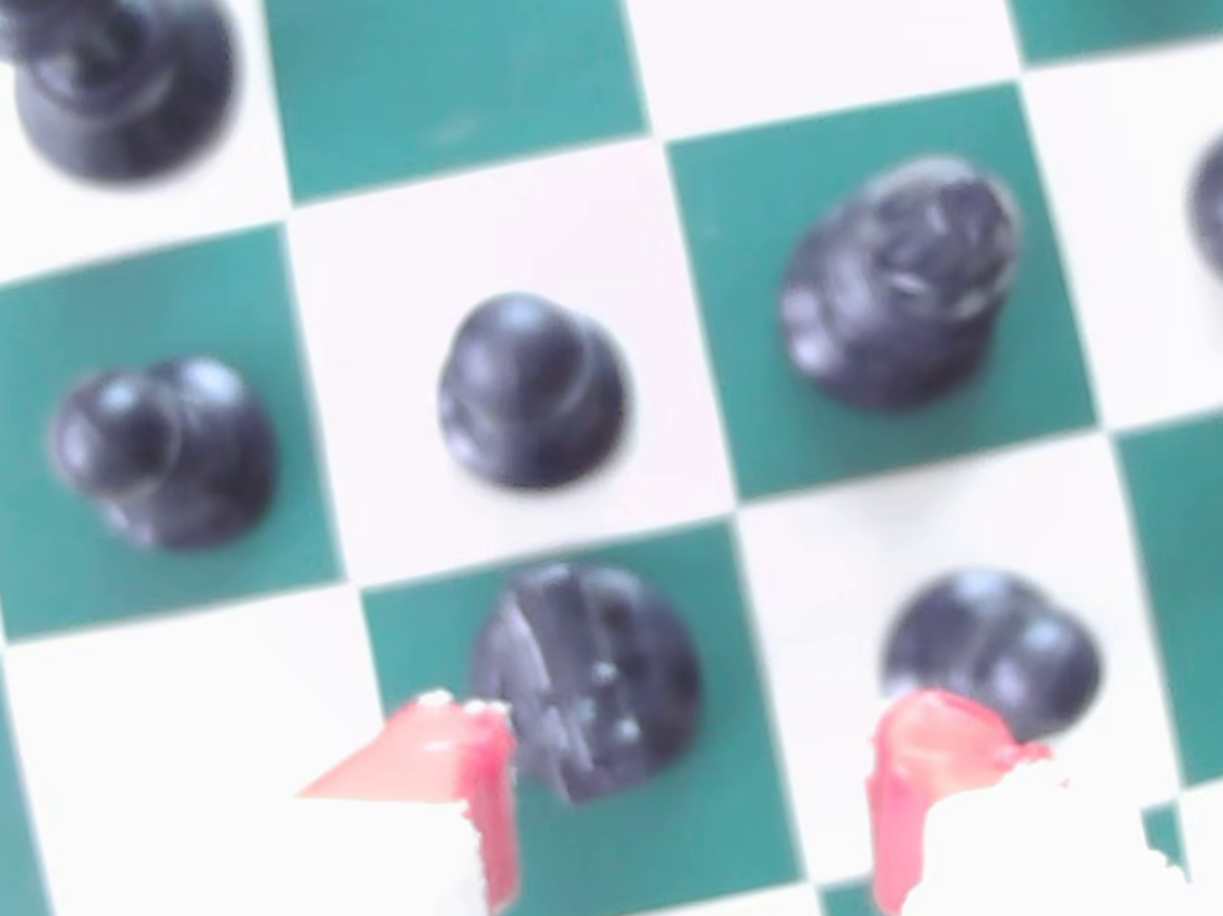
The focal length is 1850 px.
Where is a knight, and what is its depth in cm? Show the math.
Location: (587, 673)
Endpoints: (530, 567), (645, 782)
Size in the image = √((645 - 530)² + (782 - 567)²) = 244 px
True size ≈ 2.0 cm
Depth = focal length × true size / size in the image = 1850 × 2.0 / 244 = 15.2 cm
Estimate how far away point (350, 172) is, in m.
0.18
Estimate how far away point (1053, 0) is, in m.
0.19
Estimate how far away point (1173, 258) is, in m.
0.18
